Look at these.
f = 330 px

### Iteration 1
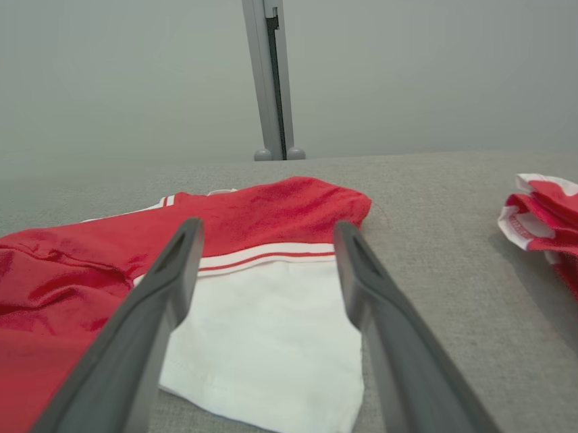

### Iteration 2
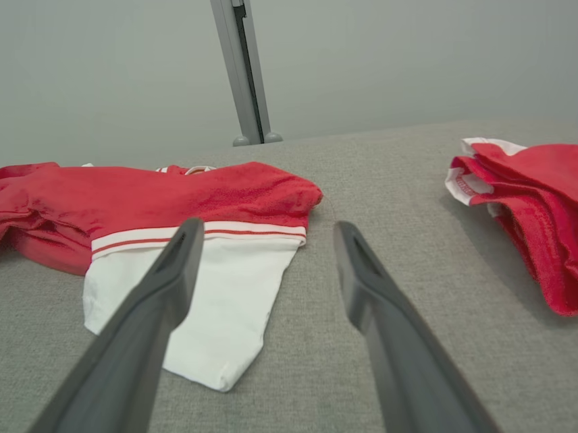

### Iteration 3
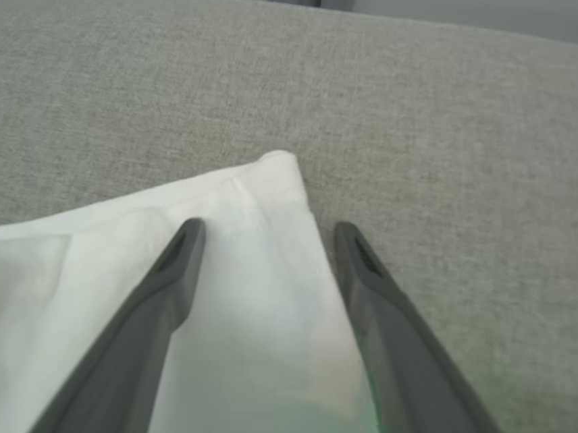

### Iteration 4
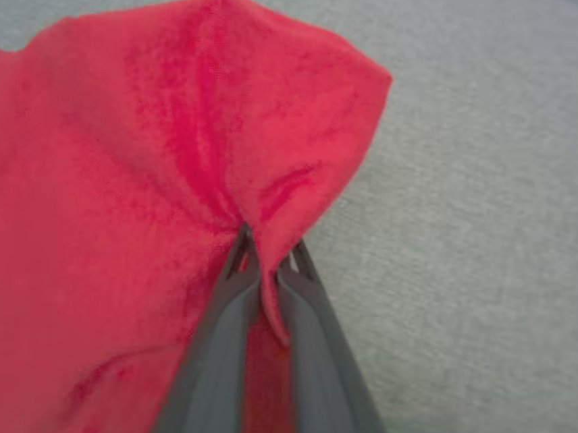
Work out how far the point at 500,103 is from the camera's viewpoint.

17.7 cm

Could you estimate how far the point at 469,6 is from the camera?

20.8 cm

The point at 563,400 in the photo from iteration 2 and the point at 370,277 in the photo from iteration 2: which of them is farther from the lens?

the point at 563,400 in the photo from iteration 2

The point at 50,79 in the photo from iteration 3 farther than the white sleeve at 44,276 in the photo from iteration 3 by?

2.9 cm

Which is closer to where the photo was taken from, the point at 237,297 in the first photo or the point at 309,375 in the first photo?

the point at 309,375 in the first photo

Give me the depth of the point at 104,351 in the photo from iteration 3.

6.3 cm

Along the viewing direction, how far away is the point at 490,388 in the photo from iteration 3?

9.8 cm

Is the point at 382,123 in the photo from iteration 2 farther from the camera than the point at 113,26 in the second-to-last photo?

yep

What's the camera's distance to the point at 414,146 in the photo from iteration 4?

16.1 cm

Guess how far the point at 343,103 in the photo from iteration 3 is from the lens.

13.3 cm

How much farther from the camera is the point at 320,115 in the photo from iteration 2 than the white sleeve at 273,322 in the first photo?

47.4 cm

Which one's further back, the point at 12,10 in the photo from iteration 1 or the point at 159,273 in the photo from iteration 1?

the point at 12,10 in the photo from iteration 1

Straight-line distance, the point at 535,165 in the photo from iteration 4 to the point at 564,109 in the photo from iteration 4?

4.7 cm

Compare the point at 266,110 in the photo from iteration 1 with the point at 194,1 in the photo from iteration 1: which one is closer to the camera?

the point at 194,1 in the photo from iteration 1

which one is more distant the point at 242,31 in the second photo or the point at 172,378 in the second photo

the point at 242,31 in the second photo

